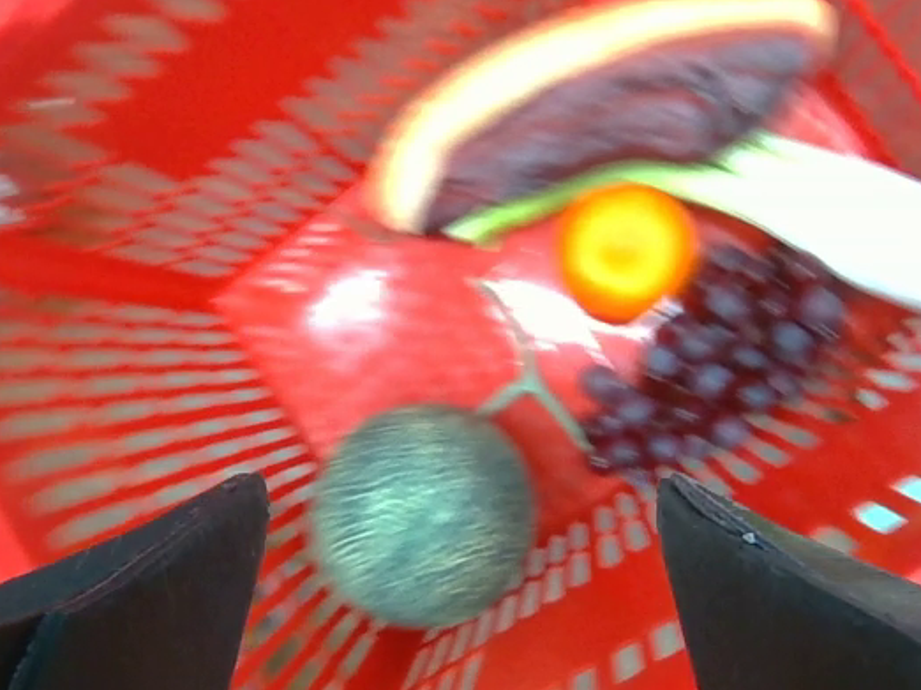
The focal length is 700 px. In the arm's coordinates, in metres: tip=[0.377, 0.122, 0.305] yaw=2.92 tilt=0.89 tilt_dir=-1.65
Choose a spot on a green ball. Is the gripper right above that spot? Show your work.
Green ball: at (415, 514)
Going straight down, the gripper lands at: (545, 433)
Gap right in the picture ≈ -0.053 m
Gap up in the picture ≈ -0.032 m
Picture right, in the arm's axes = (cos(yaw), sin(yaw)) = (cos(2.92), sin(2.92)) = (-0.976, 0.220)
Picture up, in the arm's axes = (-sin(yaw), cos(yaw)) = (-0.220, -0.976)
Move = gap right × picture right + gap up × picture up = -0.053 × (-0.976, 0.220) + (-0.032) × (-0.220, -0.976) = (0.059, 0.020) m
Target = tip + move = (0.377, 0.122) + (0.059, 0.020) = (0.436, 0.142) m
Length of the move = √(0.059² + 0.020²) = 0.062 m
Lined up (within 0.02 m)? 0.062 ≥ 0.02, so no
